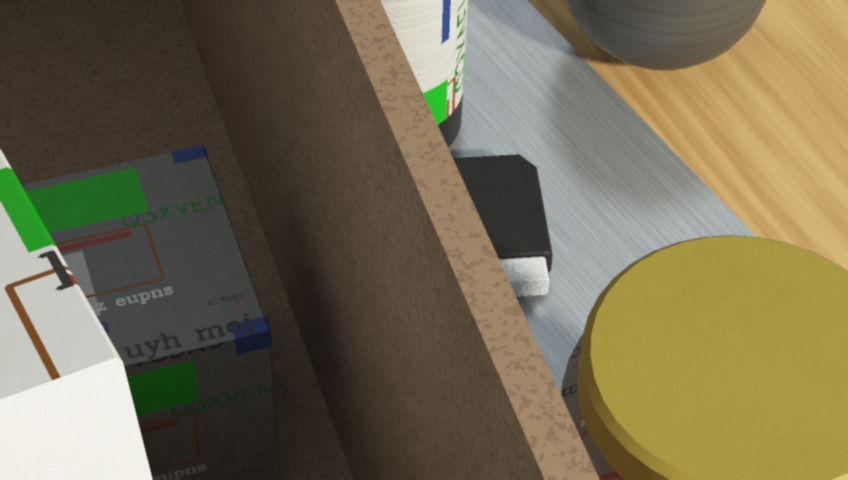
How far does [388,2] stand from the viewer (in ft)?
1.887

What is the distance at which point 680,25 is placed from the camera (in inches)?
24.36

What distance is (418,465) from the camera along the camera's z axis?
459 millimetres

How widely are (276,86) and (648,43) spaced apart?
0.147 metres

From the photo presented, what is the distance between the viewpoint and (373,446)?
51.0 cm

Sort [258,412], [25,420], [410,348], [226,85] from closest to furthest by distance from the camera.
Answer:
[25,420], [410,348], [258,412], [226,85]

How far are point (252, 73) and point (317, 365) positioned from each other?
0.271ft

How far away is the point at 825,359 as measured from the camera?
0.461 meters

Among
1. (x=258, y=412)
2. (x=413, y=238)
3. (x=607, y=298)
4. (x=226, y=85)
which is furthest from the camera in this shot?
(x=226, y=85)

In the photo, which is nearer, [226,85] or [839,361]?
[839,361]

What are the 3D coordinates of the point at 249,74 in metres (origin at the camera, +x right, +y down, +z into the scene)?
(-0.048, -0.046, 0.565)

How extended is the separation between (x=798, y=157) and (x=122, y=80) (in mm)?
214

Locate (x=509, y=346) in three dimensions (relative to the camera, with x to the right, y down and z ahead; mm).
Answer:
(16, 19, 371)

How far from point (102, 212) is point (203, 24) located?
0.126m

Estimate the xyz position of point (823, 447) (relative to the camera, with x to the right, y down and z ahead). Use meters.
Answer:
(0.087, 0.045, 0.445)

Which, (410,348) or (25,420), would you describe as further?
(410,348)

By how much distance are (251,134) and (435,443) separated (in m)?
0.176

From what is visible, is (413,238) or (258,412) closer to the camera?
(413,238)

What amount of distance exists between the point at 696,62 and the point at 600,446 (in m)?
0.211

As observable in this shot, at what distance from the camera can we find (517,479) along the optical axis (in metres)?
0.372

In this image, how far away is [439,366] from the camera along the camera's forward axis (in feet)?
1.358

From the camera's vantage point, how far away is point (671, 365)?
45.9cm

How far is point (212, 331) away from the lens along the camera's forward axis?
49.4 cm
